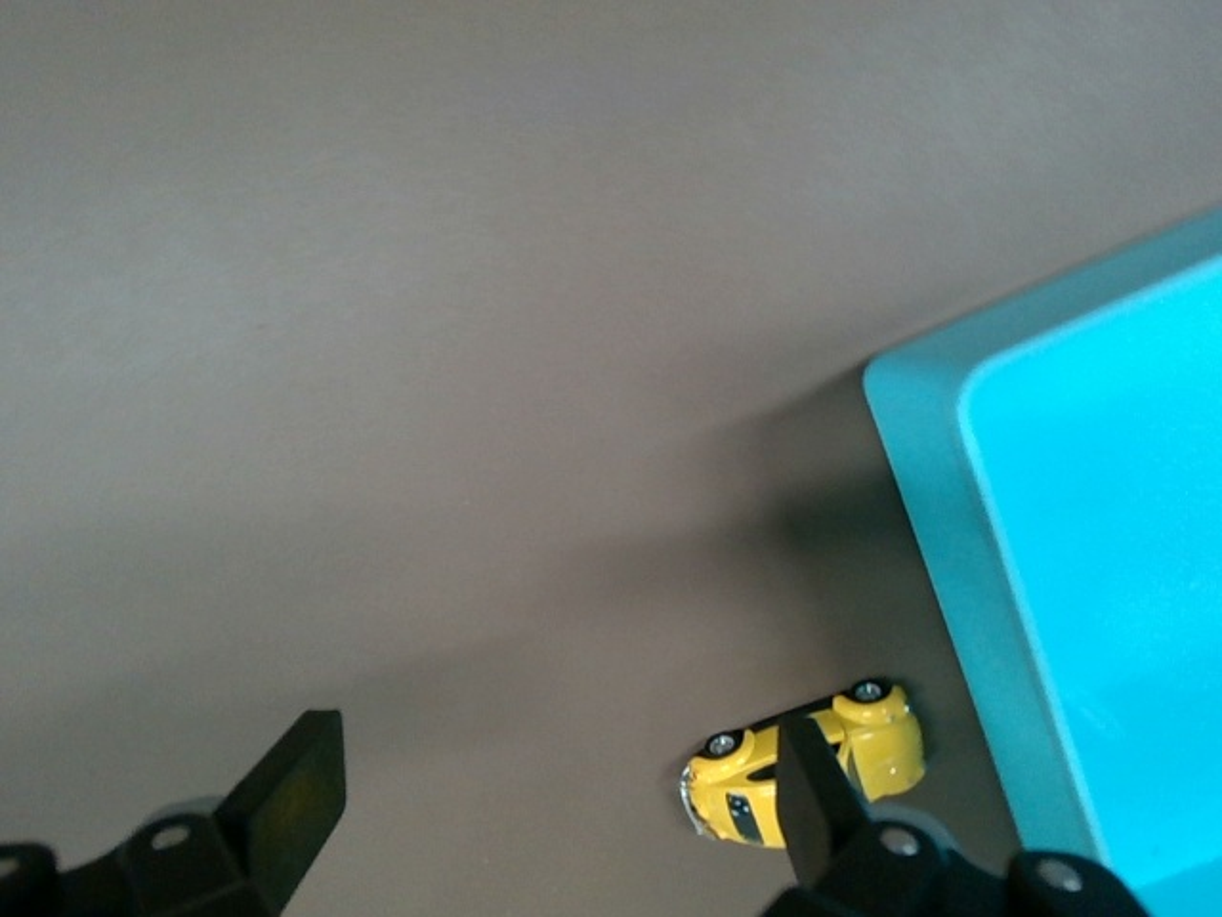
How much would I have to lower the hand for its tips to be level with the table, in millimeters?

~147 millimetres

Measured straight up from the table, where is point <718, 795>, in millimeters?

~17 millimetres

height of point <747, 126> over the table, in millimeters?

~0 millimetres

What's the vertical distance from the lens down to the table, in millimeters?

~295 millimetres

